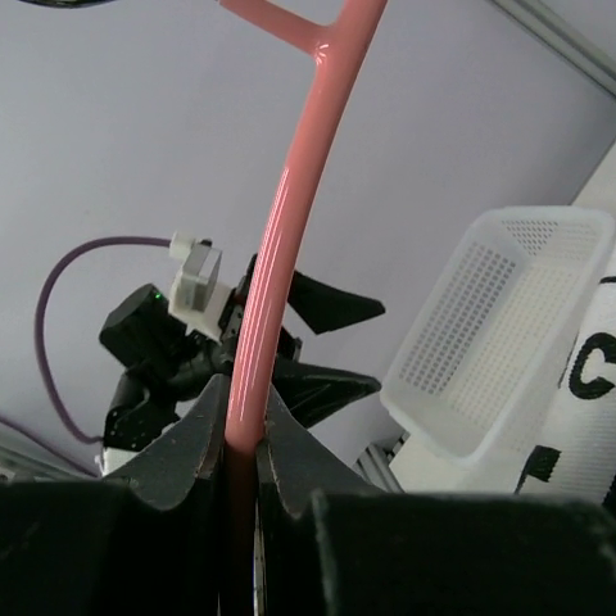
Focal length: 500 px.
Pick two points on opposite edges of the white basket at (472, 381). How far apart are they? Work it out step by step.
Actual size ≈ 35.5 cm
Edges: (442, 455), (541, 207)
Apparent size = √((541 − 442)² + (455 − 207)²) = 267 px
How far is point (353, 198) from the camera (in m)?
0.813
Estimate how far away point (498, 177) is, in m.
0.826
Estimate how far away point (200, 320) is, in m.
0.419
